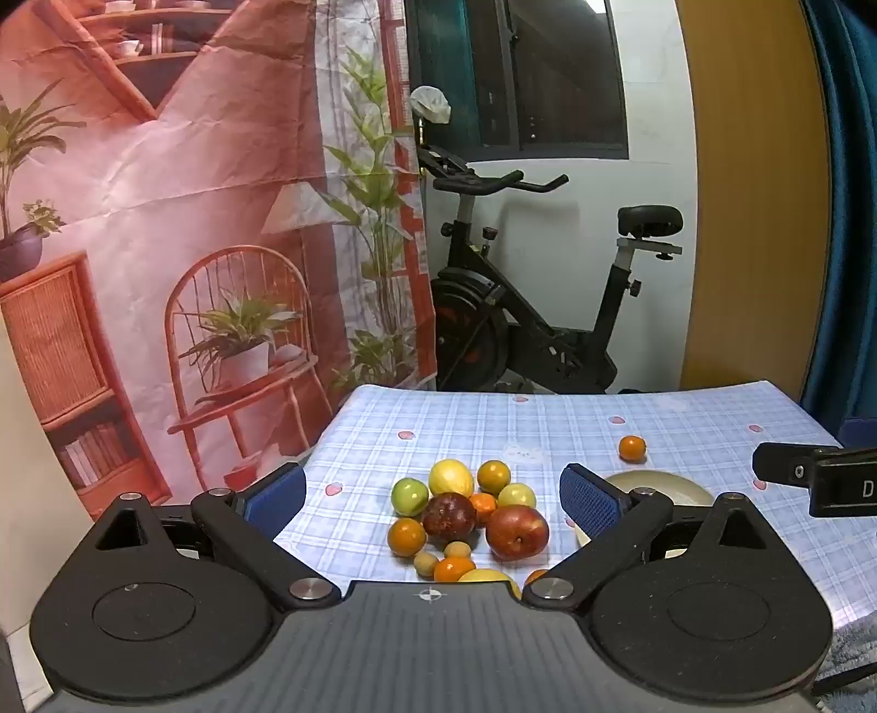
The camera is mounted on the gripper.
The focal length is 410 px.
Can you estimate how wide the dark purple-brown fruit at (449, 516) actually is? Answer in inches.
2.1

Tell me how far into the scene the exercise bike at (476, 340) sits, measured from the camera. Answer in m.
1.369

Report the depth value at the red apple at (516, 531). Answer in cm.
34.9

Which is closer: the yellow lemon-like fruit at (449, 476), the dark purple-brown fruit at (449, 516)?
dark purple-brown fruit

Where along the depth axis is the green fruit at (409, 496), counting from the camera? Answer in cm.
42.6

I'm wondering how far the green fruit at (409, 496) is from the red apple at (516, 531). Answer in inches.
5.0

